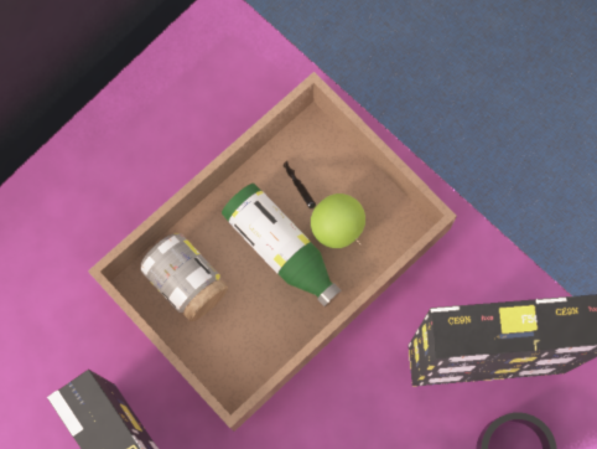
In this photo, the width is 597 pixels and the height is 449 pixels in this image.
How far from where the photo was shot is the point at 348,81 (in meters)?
2.252

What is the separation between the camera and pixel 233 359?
1480 millimetres

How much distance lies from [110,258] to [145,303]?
0.297 ft

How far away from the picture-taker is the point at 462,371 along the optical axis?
1333 mm

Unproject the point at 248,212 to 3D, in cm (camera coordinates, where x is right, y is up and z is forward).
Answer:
(-6.3, 1.5, 146.4)

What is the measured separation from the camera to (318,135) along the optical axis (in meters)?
1.546

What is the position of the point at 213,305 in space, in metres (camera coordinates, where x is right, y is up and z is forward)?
(-0.108, -0.103, 1.483)

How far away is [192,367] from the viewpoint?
1.478 m

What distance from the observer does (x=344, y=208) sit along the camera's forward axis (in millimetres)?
1452

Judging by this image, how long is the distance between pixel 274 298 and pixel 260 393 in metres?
0.147

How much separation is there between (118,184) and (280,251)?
246 millimetres

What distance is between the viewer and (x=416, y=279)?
1503 millimetres

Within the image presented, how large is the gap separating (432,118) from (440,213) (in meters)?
0.803

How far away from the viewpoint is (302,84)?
1.487m
